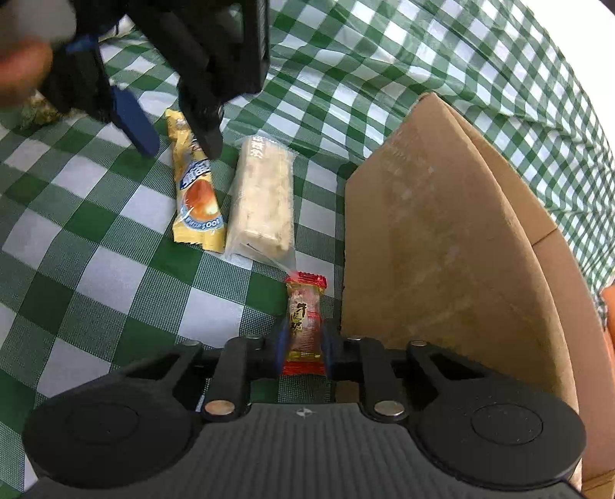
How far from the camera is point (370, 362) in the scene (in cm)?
7.7

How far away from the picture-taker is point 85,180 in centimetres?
14.8

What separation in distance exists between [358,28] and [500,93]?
0.291 metres

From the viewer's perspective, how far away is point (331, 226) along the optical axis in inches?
9.70

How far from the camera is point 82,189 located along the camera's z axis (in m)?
0.143

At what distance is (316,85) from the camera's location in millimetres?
384

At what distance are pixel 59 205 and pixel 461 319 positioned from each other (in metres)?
0.225

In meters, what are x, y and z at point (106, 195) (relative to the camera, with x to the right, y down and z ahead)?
(-0.129, -0.040, 0.152)

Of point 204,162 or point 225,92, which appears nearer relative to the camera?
point 225,92

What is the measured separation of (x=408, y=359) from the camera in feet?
0.270

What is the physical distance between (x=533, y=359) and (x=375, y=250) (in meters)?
0.129

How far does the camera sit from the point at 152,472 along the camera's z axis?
0.034 metres

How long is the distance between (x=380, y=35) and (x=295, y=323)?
42.6 cm

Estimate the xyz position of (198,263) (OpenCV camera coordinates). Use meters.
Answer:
(-0.063, 0.004, 0.165)

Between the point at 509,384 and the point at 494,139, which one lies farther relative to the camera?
the point at 494,139

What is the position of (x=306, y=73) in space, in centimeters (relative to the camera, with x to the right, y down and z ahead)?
(0.3, -27.9, 37.2)

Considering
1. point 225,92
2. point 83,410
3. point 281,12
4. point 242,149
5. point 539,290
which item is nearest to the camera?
point 83,410

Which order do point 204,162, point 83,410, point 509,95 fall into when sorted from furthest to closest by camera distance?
point 509,95, point 204,162, point 83,410

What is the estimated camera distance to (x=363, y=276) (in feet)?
0.622

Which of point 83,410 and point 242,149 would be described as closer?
point 83,410

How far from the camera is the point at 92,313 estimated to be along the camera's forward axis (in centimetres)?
11.5

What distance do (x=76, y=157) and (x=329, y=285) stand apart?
0.699 feet

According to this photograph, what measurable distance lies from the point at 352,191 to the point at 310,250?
0.263ft
